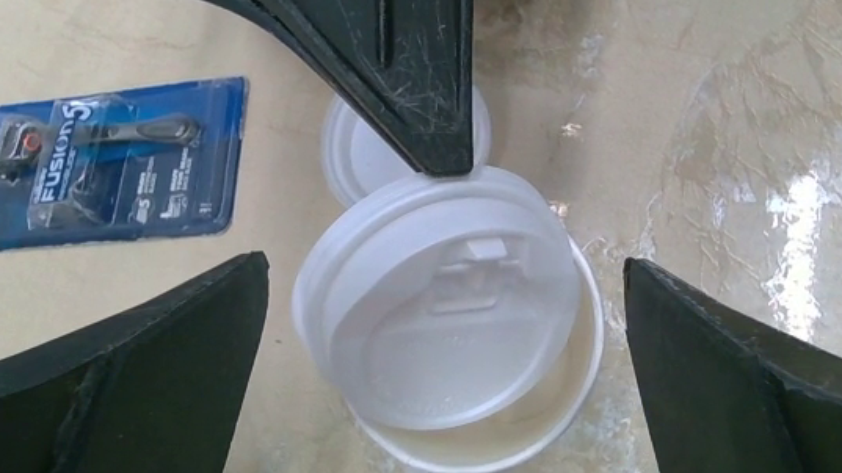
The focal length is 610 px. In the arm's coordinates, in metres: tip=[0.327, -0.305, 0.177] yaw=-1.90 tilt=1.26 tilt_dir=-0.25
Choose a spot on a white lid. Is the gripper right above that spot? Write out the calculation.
White lid: pixel (361, 163)
Spot straight below the gripper: (458, 290)
Error right in the picture ≈ -0.089 m
Error up in the picture ≈ 0.104 m
Picture right, in the arm's axes = (cos(yaw), sin(yaw)) = (cos(-1.90), sin(-1.90)) = (-0.323, -0.946)
Picture up, in the arm's axes = (-sin(yaw), cos(yaw)) = (0.946, -0.323)
Move = error right × picture right + error up × picture up = -0.089 × (-0.323, -0.946) + 0.104 × (0.946, -0.323) = (0.127, 0.051) m
Goal = tip + move = (0.327, -0.305) + (0.127, 0.051) = (0.454, -0.254) m
Length of the move = √(0.127² + 0.051²) = 0.137 m
Lined up (within 0.02 m)? 0.137 ≥ 0.02, so no
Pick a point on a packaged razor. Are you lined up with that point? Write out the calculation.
Packaged razor: pixel (124, 165)
Spot straight below the gripper: (458, 290)
Error right in the picture ≈ -0.249 m
Error up in the picture ≈ 0.121 m
Picture right, in the arm's axes = (cos(yaw), sin(yaw)) = (cos(-1.90), sin(-1.90)) = (-0.323, -0.946)
Picture up, in the arm's axes = (-sin(yaw), cos(yaw)) = (0.946, -0.323)
Move = error right × picture right + error up × picture up = -0.249 × (-0.323, -0.946) + 0.121 × (0.946, -0.323) = (0.195, 0.196) m
Goal = tip + move = (0.327, -0.305) + (0.195, 0.196) = (0.522, -0.109) m
Length of the move = √(0.195² + 0.196²) = 0.276 m
Lined up (within 0.02 m)? 0.276 ≥ 0.02, so no
